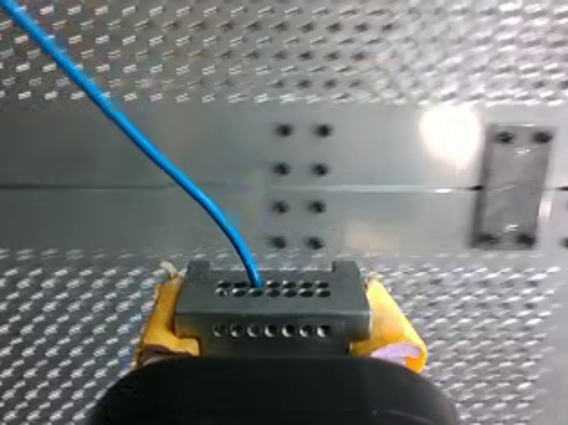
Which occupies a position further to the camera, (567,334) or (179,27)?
(567,334)

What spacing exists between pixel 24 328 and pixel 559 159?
0.46 meters

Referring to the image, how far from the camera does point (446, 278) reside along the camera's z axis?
1.496ft

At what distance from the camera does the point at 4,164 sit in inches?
16.49

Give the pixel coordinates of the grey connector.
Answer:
(273, 307)

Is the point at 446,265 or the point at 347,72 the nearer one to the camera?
the point at 347,72

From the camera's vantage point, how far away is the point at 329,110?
422mm

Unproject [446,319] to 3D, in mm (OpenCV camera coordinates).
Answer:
(137, 91, 464)

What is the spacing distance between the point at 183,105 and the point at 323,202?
134mm

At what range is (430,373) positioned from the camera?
1.552ft

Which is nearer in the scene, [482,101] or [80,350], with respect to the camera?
[482,101]

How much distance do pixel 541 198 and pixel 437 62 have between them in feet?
0.45

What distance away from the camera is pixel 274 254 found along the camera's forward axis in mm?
444

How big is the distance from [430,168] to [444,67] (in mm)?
77

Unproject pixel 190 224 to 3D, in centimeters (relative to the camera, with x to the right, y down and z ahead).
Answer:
(-7.6, 0.9, 43.5)

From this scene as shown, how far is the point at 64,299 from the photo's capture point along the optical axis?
443 mm

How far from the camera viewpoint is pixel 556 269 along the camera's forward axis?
1.506ft

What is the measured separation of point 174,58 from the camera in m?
0.41
